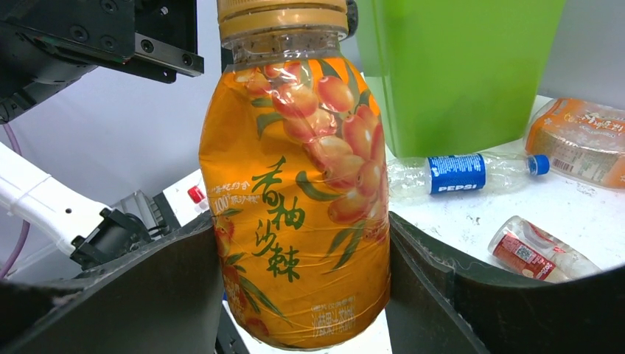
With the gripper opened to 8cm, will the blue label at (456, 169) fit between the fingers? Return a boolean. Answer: true
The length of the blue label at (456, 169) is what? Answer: 7.6cm
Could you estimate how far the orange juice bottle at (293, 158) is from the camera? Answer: 8.5cm
